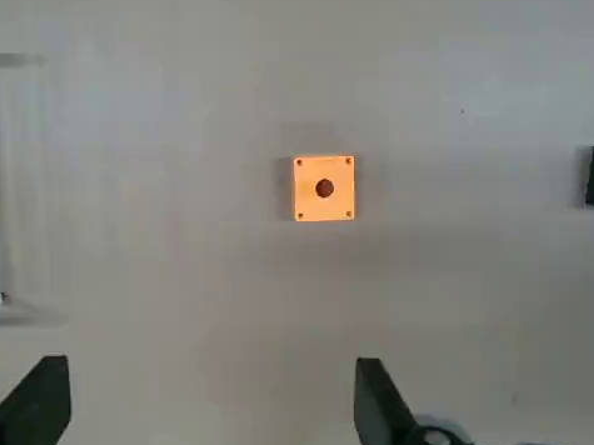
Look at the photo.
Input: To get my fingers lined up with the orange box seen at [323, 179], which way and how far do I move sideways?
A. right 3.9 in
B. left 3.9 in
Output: A.
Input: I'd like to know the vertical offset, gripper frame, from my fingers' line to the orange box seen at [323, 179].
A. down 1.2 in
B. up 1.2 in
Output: B.
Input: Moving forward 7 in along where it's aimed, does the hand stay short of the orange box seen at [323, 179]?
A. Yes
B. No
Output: A.
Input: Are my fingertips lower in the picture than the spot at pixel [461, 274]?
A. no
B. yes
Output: B.
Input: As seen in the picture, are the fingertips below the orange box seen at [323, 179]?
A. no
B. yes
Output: B.
